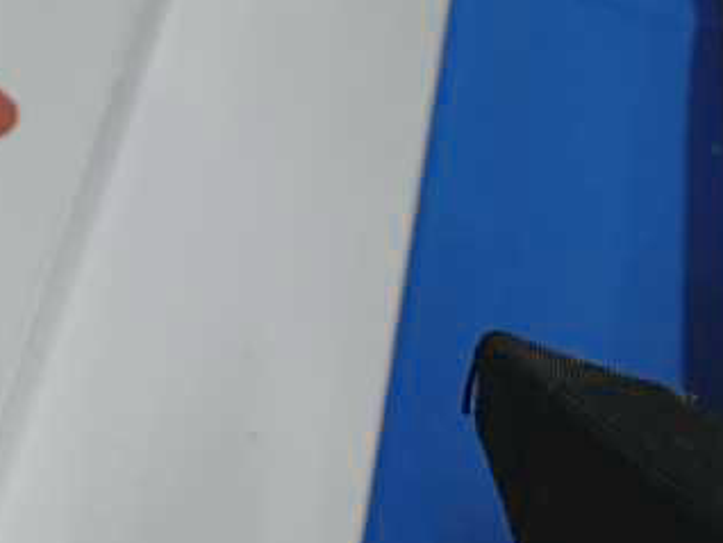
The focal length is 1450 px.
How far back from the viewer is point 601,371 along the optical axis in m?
0.146

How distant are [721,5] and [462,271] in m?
0.138

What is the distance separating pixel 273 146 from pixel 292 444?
0.282 ft

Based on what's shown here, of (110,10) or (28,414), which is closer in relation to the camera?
(28,414)

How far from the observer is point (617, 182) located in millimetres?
406

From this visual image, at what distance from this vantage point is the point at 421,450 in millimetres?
348

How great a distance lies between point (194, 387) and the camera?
1.113 ft

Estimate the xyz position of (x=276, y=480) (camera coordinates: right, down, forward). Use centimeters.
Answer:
(-2.0, 4.8, 33.2)

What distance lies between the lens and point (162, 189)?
1.202 feet

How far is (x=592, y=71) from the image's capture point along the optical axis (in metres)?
0.426

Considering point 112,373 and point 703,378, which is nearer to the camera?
point 112,373

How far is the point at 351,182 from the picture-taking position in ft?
1.254

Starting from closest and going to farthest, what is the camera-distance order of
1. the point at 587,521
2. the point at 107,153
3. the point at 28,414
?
the point at 587,521, the point at 28,414, the point at 107,153

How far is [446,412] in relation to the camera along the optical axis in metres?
0.355

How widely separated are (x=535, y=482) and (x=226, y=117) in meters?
0.251

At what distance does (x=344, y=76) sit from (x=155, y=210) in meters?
0.072

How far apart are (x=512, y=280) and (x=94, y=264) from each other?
4.27 inches

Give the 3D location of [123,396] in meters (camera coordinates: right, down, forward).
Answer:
(-0.055, 0.029, 0.334)

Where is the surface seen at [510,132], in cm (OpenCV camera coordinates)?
(4.1, -3.8, 40.6)

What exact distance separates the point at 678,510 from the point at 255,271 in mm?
257

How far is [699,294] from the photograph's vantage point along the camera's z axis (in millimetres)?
393

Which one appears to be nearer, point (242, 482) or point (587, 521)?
point (587, 521)

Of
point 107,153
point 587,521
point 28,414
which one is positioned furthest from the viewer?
point 107,153
